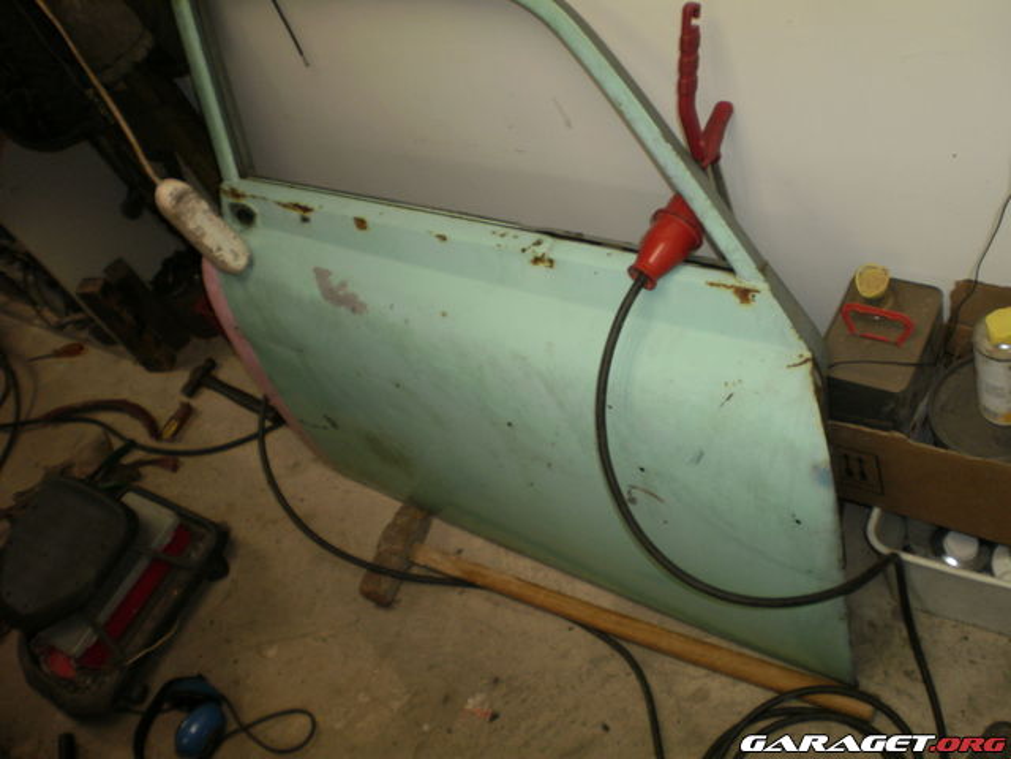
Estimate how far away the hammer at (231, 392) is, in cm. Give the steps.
Edges: (181, 387), (283, 420)
Real span parallel to the image plane: about 24.3 cm
Span in the image = sqrt((283 - 181)^2 + (420 - 387)^2) = 107 px
Focal length: about 1050 px
Distance = focal length * real span / span in the image = 1050 * 24.3 / 107 = 238.5 cm
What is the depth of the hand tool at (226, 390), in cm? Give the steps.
Edges: (181, 387), (283, 420)
Real span parallel to the image plane: about 24.3 cm
Span in the image = sqrt((283 - 181)^2 + (420 - 387)^2) = 107 px
Distance = focal length * real span / span in the image = 1050 * 24.3 / 107 = 238.5 cm
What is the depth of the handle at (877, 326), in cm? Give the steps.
Edges: (840, 314), (914, 332)
Real span parallel to the image plane: about 10.1 cm
Span in the image = sqrt((914 - 840)^2 + (332 - 314)^2) = 76 px
Distance = focal length * real span / span in the image = 1050 * 10.1 / 76 = 139.5 cm
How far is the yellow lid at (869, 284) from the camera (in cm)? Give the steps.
Edges: (853, 280), (890, 280)
Real span parallel to the image plane: about 5.2 cm
Span in the image = 890 - 853 = 37 px
Distance = focal length * real span / span in the image = 1050 * 5.2 / 37 = 147.6 cm
